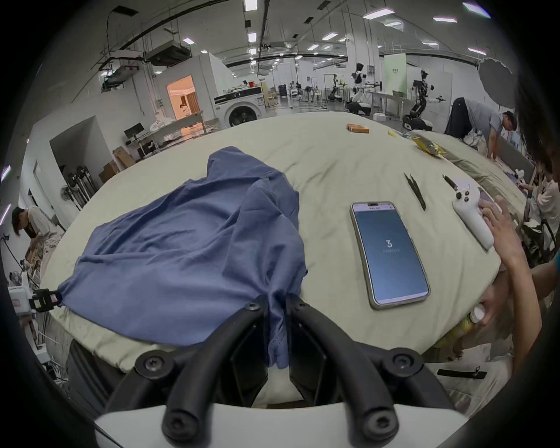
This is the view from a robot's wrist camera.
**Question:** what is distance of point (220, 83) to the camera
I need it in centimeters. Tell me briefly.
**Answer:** Point (220, 83) lies at roughly 479.1 cm from the camera.

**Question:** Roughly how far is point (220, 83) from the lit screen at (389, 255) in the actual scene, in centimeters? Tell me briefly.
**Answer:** Point (220, 83) and the lit screen at (389, 255) sit about 774.2 cm from each other.

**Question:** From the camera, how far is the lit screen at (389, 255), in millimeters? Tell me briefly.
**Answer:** The range from the camera to the lit screen at (389, 255) is 164 mm.

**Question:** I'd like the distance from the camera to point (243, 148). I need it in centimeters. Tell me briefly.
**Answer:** Looking through the camera, point (243, 148) is about 50.5 cm away.

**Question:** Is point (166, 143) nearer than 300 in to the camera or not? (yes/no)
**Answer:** yes

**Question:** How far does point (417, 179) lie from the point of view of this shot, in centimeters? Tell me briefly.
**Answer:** The distance from the camera to point (417, 179) is 26.8 cm.

